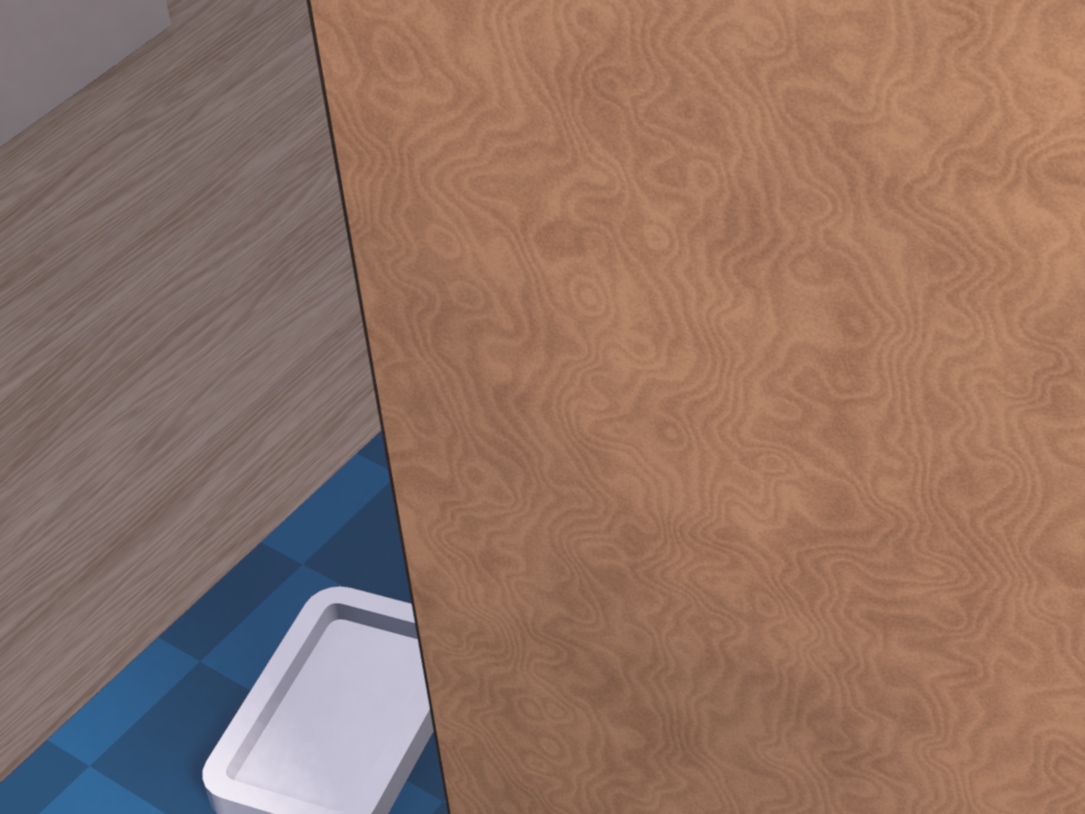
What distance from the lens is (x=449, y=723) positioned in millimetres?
567

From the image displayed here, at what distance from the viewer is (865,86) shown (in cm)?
38.2

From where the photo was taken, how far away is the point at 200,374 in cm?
193.8

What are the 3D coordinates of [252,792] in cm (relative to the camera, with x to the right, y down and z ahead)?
(-9.9, 13.1, 77.6)

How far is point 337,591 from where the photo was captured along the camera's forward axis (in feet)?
2.759

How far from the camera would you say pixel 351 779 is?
78.9 centimetres

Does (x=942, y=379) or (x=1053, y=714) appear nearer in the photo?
(x=942, y=379)

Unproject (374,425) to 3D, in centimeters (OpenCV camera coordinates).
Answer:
(-13.8, 1.5, 187.5)

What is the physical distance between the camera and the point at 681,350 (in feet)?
1.455

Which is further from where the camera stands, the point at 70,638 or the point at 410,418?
the point at 70,638

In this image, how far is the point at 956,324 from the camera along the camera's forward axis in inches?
16.09

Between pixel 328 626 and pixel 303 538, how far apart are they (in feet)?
0.165

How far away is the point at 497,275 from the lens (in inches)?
17.79

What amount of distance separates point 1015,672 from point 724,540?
2.56 inches

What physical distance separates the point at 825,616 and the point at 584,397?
70mm

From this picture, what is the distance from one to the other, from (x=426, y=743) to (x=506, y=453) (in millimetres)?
334

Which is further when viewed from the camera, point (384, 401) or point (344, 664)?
point (344, 664)
